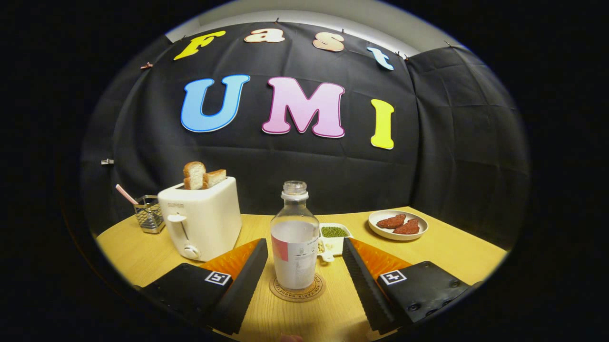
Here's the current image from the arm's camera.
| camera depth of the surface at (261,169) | 573 mm |
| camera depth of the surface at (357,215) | 522 mm |
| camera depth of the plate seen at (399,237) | 330 mm |
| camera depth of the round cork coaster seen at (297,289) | 171 mm |
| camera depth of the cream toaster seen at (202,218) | 202 mm |
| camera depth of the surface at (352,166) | 684 mm |
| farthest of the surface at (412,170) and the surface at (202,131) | the surface at (412,170) |
